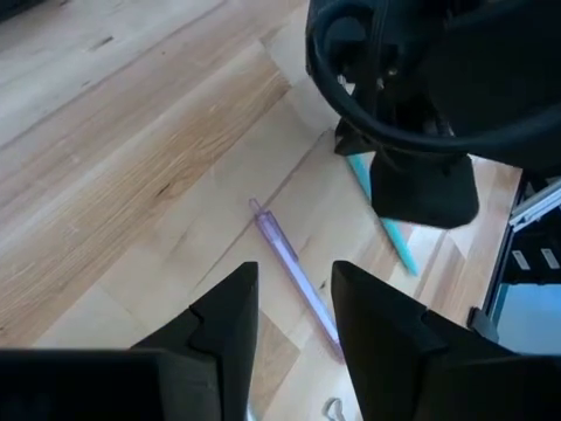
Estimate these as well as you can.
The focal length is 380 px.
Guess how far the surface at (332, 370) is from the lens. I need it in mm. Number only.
280

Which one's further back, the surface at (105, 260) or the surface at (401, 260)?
surface at (401, 260)

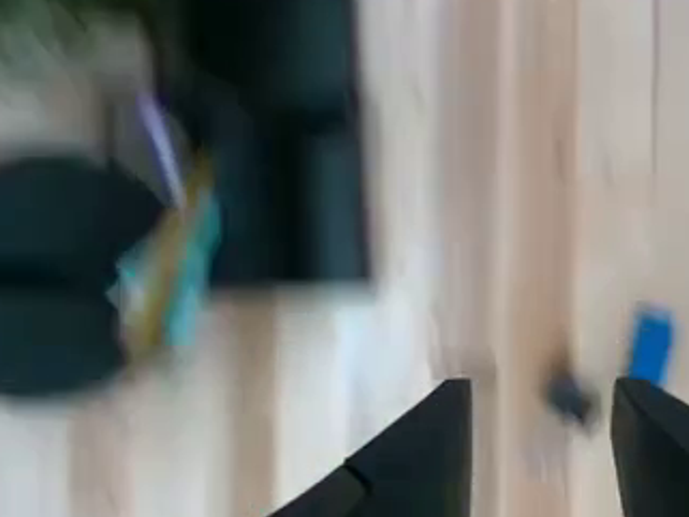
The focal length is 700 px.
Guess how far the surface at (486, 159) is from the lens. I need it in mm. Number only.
407

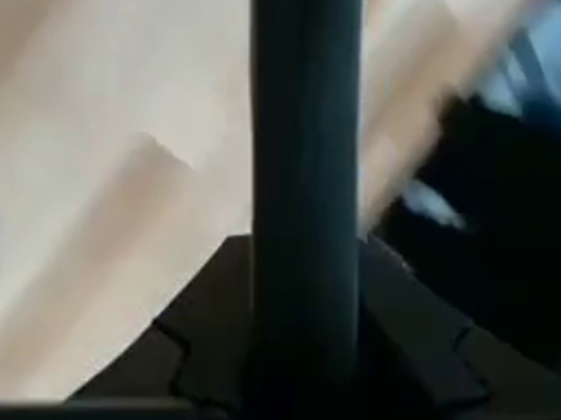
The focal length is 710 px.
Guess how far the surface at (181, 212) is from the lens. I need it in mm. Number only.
450

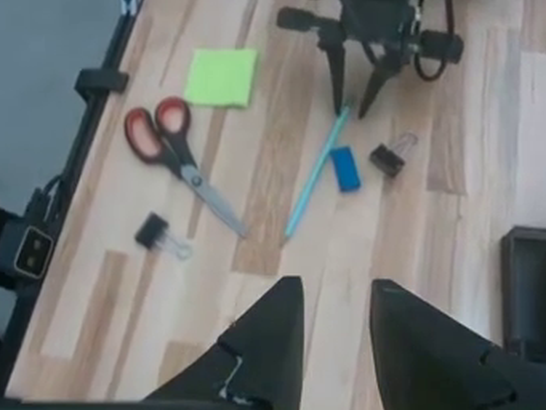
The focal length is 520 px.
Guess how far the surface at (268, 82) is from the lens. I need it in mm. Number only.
587

